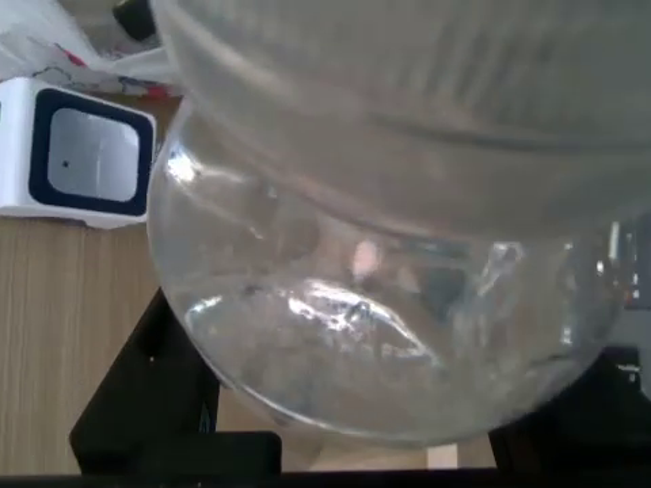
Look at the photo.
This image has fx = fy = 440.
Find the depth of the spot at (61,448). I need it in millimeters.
About 362 millimetres
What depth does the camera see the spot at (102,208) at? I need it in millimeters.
About 372 millimetres
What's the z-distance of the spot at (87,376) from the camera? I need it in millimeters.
About 382 millimetres
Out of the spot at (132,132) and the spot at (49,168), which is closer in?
The spot at (49,168)
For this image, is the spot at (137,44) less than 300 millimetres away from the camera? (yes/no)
No
